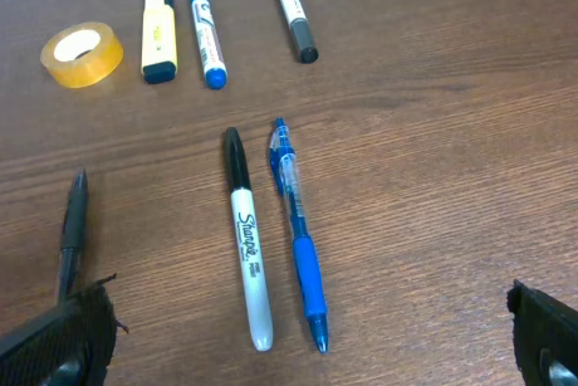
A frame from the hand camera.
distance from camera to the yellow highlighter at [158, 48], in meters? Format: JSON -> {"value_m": 0.309}
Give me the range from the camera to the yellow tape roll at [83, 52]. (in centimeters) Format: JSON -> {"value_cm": 30.9}
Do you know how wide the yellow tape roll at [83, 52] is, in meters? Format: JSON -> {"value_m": 0.054}
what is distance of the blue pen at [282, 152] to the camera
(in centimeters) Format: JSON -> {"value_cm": 25.1}
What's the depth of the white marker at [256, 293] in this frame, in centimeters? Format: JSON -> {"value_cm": 20.0}
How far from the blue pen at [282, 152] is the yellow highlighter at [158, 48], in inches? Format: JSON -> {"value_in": 5.5}
